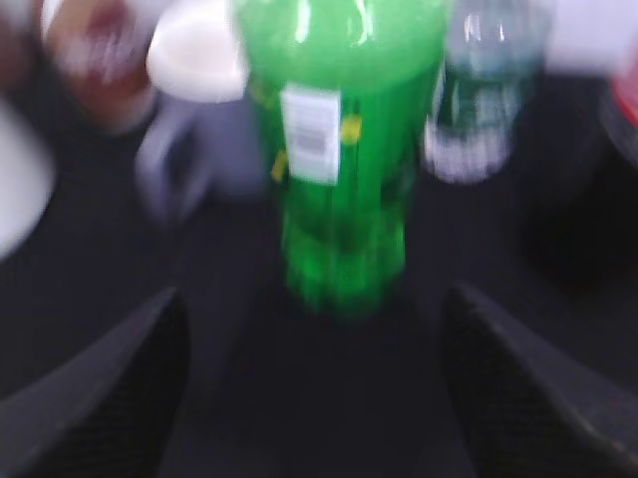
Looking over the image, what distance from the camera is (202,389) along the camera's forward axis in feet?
0.719

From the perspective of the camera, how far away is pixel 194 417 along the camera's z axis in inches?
8.41

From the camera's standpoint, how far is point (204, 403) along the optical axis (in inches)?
8.50

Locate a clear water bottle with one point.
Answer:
(478, 90)
